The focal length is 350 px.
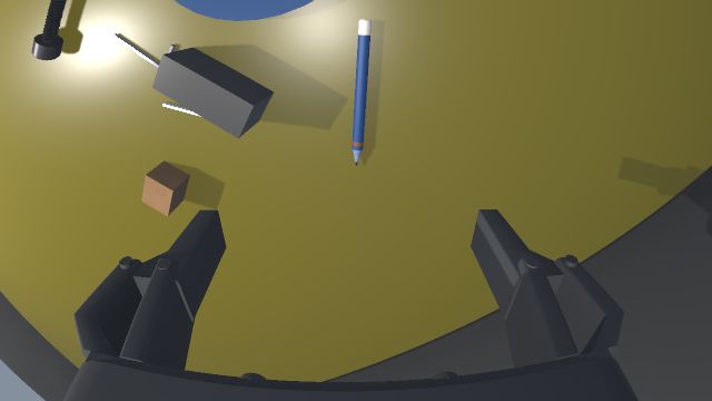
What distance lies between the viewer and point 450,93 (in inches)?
10.60

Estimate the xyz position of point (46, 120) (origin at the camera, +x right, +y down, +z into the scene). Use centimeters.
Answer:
(-40.4, -10.4, 31.6)

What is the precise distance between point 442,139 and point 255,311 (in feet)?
1.037

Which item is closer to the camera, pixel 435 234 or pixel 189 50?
pixel 189 50

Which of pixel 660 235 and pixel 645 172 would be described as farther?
pixel 660 235

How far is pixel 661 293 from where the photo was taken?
0.257 metres

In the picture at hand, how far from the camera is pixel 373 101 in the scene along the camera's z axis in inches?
11.04

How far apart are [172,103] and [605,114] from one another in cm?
41.1

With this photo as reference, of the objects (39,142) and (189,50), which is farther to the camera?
(39,142)

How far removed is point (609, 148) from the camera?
10.69 inches

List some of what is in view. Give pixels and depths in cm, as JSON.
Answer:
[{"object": "pen", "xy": [361, 87], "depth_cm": 26.6}, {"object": "bolt", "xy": [49, 40], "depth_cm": 24.1}, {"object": "hex key", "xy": [139, 51], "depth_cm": 26.7}, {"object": "block", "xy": [211, 90], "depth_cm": 23.8}]

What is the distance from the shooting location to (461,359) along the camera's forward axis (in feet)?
1.320

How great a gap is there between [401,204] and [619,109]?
0.768 feet

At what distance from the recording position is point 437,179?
0.309 m

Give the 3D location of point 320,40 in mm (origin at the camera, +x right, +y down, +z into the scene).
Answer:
(-28, -129, 259)

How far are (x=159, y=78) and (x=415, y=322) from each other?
378 mm

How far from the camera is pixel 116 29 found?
25.9 cm

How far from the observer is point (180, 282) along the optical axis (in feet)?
0.300
